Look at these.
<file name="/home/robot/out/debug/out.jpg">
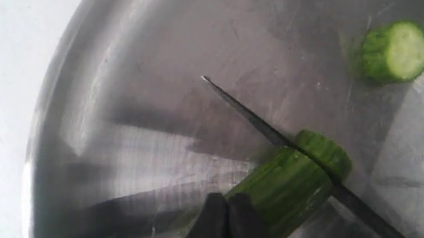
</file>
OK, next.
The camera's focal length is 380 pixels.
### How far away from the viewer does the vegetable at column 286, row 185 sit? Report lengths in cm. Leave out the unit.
12.7

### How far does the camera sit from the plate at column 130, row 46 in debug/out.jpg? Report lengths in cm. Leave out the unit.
14.7

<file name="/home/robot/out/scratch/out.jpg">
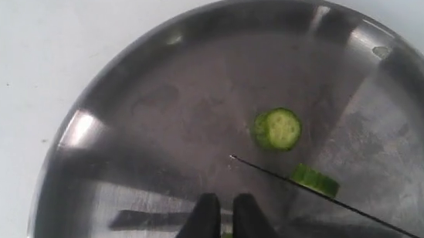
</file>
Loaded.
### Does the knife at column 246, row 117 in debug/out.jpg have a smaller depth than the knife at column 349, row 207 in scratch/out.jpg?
Yes.

